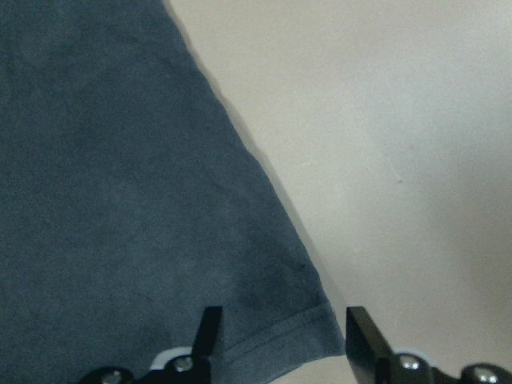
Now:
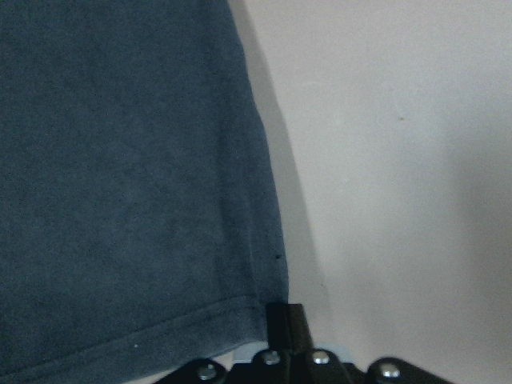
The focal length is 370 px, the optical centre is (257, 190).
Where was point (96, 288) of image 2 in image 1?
out of view
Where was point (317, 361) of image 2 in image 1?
on the gripper
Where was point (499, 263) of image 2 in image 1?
out of view
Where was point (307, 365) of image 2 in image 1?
on the gripper
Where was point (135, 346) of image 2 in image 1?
out of view
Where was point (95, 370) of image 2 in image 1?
out of view
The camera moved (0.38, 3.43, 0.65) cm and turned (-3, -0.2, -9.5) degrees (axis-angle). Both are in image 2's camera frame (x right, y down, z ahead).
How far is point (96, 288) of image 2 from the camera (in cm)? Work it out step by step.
In image 1: out of view, so can't triangulate
Estimated depth ≈ 16.2 cm
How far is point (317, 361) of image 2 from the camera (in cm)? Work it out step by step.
In image 1: it moves with the camera, so can't triangulate
Estimated depth ≈ 10.7 cm
